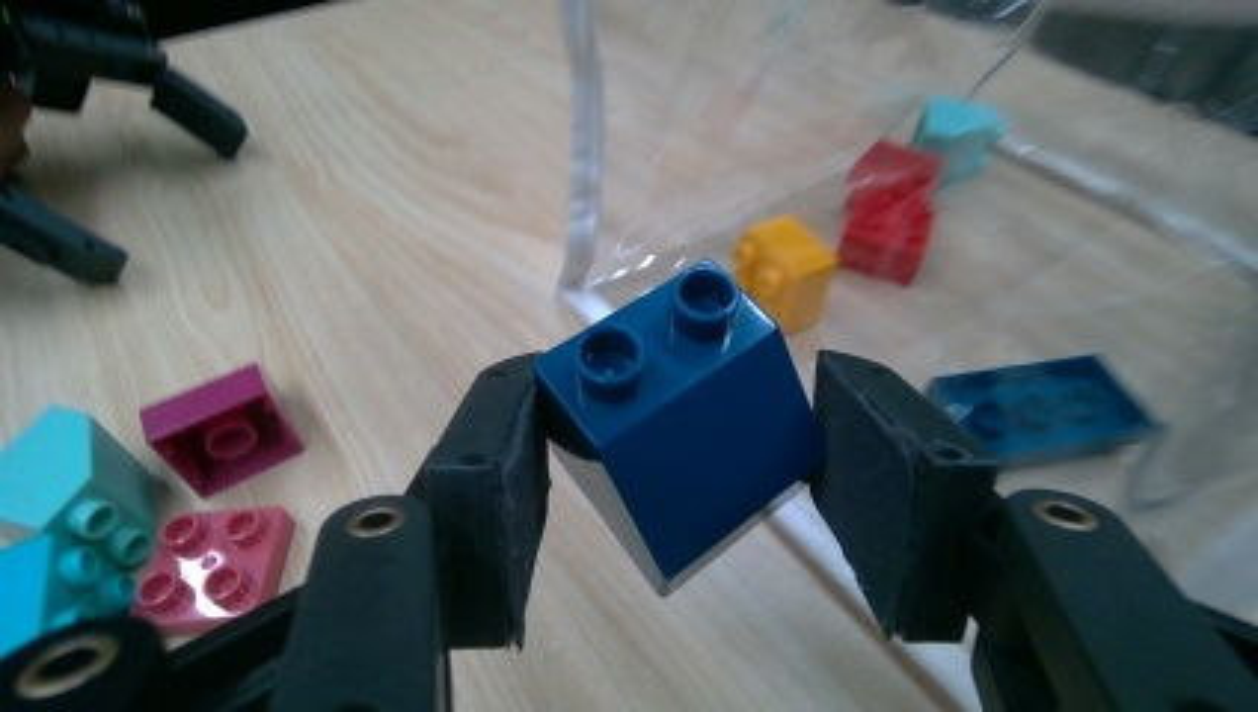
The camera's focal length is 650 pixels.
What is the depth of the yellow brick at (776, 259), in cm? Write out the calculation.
Actual size ≈ 4.0 cm
Endpoints: (746, 229), (824, 306)
Size in pixels = √((824 - 746)² + (306 - 229)²) = 110 px
Depth = focal length × actual size / size in pixels = 650 × 4.0 / 110 = 23.6 cm
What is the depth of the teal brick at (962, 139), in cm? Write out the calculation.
Actual size ≈ 4.1 cm
Endpoints: (935, 95), (980, 169)
Size in pixels = √((980 - 935)² + (169 - 95)²) = 87 px
Depth = focal length × actual size / size in pixels = 650 × 4.1 / 87 = 30.6 cm
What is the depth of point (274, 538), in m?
0.177
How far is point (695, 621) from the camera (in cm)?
17.3
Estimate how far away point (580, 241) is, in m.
0.229
